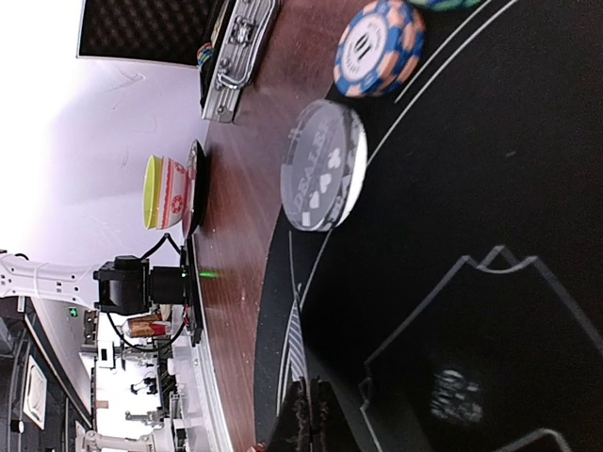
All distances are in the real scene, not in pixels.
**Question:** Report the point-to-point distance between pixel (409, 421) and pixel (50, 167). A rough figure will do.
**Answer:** 0.68 m

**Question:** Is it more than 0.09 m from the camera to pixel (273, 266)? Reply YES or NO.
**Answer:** YES

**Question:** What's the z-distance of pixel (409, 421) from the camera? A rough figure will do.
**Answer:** 0.09 m

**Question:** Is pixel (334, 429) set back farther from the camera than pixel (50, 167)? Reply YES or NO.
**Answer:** NO

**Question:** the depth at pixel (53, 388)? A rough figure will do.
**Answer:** 3.61 m

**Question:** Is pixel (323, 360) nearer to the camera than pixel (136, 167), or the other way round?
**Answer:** pixel (323, 360)

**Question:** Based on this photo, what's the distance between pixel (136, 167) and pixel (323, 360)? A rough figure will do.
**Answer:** 0.56 m

